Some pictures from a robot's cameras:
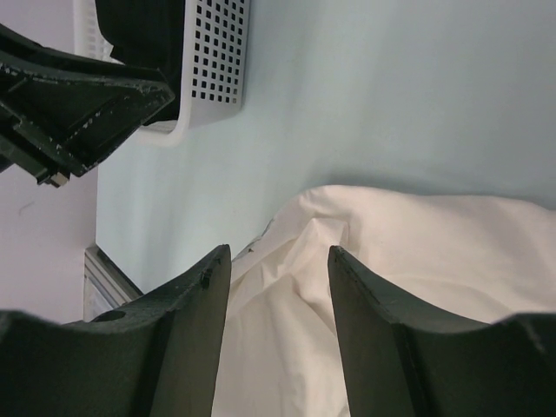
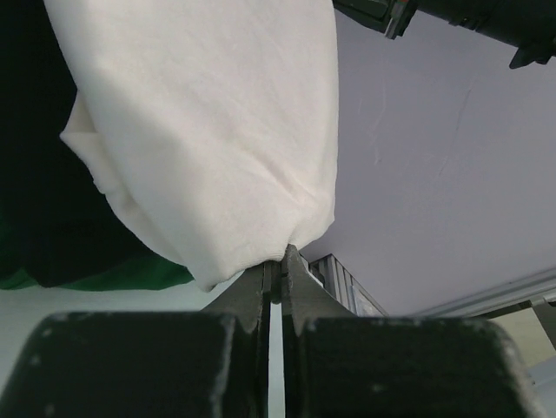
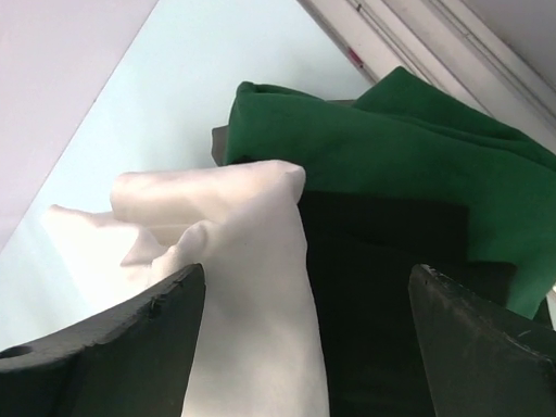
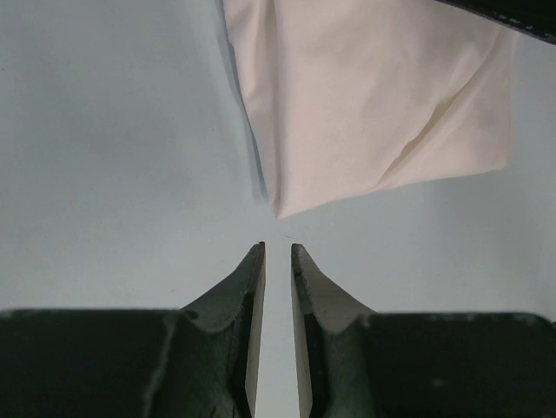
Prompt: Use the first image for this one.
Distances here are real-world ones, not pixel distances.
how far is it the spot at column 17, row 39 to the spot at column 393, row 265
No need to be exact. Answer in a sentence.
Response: The vector from the spot at column 17, row 39 to the spot at column 393, row 265 has a length of 32 cm.

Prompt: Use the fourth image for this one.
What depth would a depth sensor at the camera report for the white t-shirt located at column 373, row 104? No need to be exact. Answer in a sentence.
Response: The white t-shirt located at column 373, row 104 sits 20 cm from the camera.

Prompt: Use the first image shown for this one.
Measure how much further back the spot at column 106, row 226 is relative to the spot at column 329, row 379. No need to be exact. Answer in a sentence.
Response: The depth of the spot at column 106, row 226 minus the depth of the spot at column 329, row 379 comes out to 41 cm.

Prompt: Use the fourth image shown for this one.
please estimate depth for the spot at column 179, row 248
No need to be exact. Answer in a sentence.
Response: The range from the camera to the spot at column 179, row 248 is 22 cm.

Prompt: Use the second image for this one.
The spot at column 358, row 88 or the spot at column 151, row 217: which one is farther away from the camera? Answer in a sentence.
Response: From the camera's viewpoint, the farther of the spot at column 358, row 88 and the spot at column 151, row 217 is the spot at column 358, row 88.

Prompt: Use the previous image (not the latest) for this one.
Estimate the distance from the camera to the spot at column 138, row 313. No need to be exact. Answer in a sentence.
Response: The depth of the spot at column 138, row 313 is 10 cm.

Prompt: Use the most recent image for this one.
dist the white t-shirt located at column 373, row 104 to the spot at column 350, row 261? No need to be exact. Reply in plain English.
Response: Straight-line distance, the white t-shirt located at column 373, row 104 to the spot at column 350, row 261: 13 cm.

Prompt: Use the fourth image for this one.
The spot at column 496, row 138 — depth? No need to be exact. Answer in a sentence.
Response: Measured from the camera, the spot at column 496, row 138 is 24 cm away.

